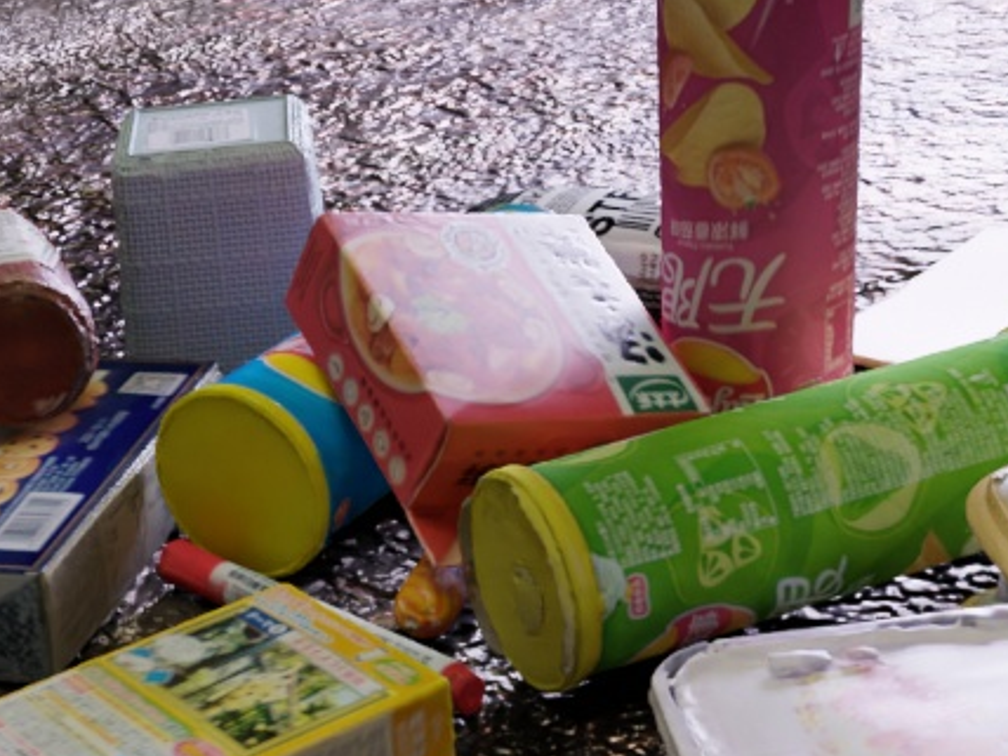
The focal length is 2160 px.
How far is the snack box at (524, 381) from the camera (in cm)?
73.4
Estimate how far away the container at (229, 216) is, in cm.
88.7
